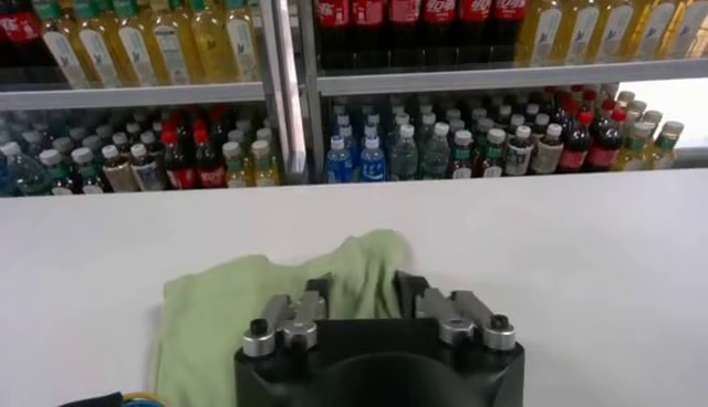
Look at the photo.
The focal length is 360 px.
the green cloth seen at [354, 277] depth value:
22.9 centimeters
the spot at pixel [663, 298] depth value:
20.6 centimeters
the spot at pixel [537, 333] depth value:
19.0 centimeters
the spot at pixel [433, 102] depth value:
100.3 centimeters
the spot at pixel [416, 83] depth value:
76.6 centimeters
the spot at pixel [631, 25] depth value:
73.3 centimeters
